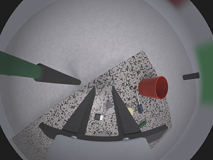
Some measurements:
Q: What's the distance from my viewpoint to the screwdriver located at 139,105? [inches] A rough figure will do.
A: 11 in
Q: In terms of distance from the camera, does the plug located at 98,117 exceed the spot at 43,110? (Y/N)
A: N
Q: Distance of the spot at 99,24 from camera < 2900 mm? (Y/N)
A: Y
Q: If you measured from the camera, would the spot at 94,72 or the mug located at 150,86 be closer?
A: The mug located at 150,86
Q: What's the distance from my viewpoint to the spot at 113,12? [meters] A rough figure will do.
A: 1.32 m
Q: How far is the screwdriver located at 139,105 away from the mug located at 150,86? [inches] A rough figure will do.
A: 4 in
